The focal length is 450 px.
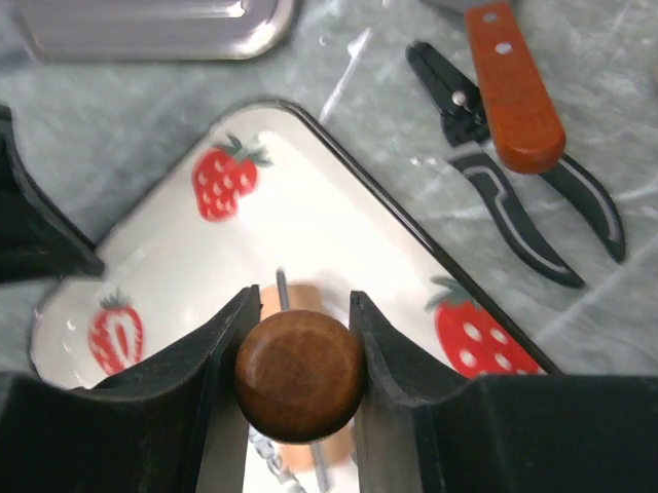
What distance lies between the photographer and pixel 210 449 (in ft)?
0.267

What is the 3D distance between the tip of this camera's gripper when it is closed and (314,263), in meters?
0.136

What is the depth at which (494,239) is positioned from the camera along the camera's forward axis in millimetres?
262

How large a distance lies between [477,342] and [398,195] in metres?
0.099

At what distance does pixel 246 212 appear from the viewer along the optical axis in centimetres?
30.2

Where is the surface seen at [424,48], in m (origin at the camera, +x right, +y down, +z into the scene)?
(0.060, -0.125, 0.281)

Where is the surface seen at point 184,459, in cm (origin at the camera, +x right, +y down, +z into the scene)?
(-2.2, 3.3, 6.8)

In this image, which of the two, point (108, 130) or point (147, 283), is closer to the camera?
point (147, 283)

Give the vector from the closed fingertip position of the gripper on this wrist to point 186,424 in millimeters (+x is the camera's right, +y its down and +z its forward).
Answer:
(-14, 10, -81)

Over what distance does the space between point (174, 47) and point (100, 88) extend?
0.246 ft

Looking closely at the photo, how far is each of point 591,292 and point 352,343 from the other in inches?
8.15

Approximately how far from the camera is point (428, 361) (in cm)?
8.6

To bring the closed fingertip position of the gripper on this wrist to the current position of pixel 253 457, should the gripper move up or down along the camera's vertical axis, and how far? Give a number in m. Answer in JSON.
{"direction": "down", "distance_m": 0.114}

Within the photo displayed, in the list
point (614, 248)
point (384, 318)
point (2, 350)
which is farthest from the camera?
point (2, 350)

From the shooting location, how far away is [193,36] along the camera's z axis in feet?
1.094

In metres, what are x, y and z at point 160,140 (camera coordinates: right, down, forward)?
(-0.127, -0.080, 0.333)

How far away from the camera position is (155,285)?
313 mm

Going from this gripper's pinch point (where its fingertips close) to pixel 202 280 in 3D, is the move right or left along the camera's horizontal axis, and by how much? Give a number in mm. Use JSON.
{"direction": "left", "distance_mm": 79}

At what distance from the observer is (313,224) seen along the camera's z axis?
0.945 feet

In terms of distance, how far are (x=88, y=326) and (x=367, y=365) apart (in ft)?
0.969

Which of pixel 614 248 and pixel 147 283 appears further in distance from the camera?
pixel 147 283

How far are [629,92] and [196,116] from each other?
0.916ft

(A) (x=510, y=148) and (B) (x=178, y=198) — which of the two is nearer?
(A) (x=510, y=148)

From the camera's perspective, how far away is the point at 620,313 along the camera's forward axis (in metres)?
0.240

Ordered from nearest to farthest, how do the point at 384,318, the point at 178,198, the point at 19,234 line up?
the point at 384,318 < the point at 19,234 < the point at 178,198

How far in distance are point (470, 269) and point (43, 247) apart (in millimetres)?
266

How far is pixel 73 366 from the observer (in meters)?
0.321
